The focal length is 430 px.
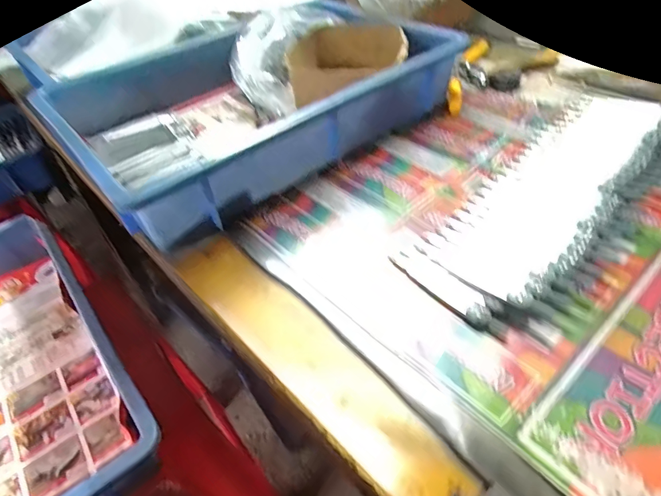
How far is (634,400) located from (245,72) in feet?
1.698

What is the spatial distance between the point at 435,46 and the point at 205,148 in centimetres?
28.9

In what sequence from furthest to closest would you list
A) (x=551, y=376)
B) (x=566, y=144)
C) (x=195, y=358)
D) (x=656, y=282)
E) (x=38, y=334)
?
(x=195, y=358), (x=38, y=334), (x=566, y=144), (x=656, y=282), (x=551, y=376)

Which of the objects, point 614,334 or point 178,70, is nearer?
point 614,334

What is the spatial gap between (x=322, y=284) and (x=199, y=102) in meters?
0.365

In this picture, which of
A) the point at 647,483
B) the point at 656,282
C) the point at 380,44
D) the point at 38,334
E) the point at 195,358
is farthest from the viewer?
the point at 195,358

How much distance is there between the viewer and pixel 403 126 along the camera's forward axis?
0.507 m

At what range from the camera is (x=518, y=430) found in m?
0.260

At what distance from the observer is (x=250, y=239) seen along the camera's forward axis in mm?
391

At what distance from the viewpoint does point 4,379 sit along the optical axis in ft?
1.640

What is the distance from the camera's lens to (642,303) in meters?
0.319

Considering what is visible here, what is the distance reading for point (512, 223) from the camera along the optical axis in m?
0.379

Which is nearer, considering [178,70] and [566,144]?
[566,144]

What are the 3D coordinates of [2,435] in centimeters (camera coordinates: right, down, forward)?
(-34.8, 19.9, 45.9)

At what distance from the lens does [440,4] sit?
59.0 cm

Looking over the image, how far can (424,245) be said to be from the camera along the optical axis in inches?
14.67

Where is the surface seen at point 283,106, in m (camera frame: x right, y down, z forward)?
(-0.058, -0.175, 0.535)

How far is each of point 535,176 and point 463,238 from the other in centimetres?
11.9

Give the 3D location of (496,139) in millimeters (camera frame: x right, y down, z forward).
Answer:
(186, -122, 486)

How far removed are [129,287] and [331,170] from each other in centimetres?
77.6

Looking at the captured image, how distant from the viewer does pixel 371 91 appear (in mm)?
445

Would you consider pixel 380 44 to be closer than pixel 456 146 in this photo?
No

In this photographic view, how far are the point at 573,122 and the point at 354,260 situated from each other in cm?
31.6
